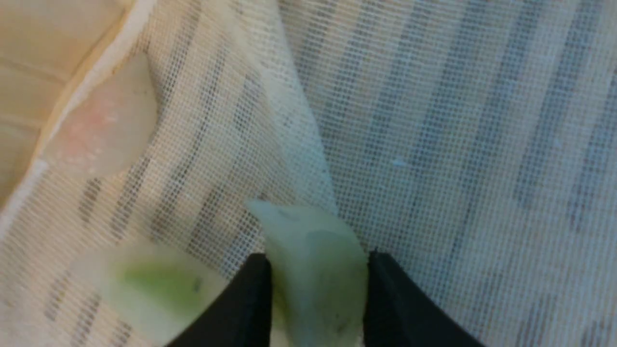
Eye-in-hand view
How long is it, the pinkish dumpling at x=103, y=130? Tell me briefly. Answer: About 37 mm, I think.
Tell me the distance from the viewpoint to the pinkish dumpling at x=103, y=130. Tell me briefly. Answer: 128 mm or so.
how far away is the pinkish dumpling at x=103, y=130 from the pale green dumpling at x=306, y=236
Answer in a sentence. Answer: They're about 68 mm apart.
